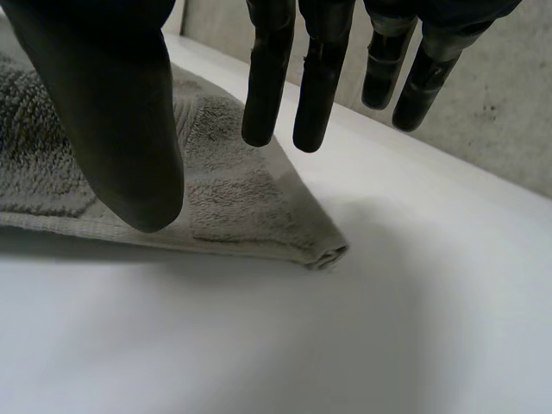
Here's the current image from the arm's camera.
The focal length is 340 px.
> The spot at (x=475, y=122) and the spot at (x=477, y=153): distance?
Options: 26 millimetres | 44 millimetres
44 millimetres
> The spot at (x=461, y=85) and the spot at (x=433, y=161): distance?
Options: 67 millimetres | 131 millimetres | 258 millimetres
131 millimetres
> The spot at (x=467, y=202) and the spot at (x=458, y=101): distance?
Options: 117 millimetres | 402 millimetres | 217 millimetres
217 millimetres
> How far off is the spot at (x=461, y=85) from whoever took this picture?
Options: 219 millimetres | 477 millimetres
477 millimetres
